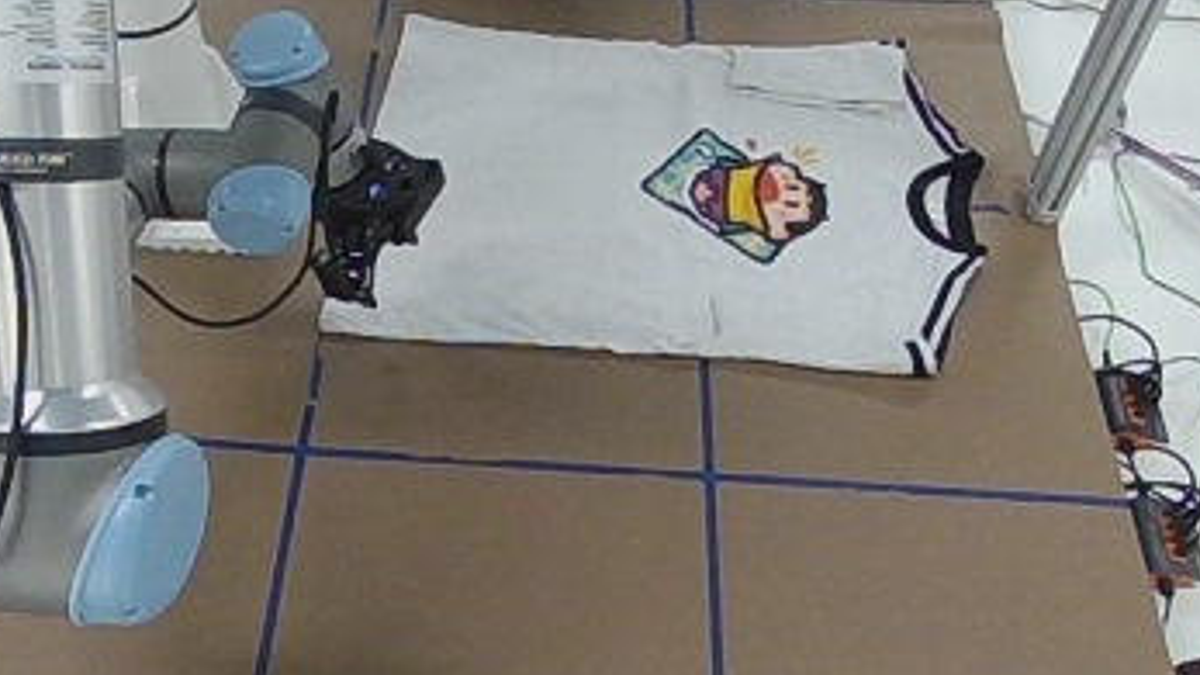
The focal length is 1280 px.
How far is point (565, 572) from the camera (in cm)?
117.3
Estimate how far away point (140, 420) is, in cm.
73.5
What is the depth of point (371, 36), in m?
1.632
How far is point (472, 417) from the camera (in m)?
1.272
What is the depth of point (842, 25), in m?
1.643
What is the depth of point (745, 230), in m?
1.433
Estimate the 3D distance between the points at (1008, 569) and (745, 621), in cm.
25.6
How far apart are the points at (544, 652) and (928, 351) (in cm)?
52.2
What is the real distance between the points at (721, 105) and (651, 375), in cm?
44.4
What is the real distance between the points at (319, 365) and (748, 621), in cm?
50.3
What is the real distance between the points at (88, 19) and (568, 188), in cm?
85.4
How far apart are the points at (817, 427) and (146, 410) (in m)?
0.753
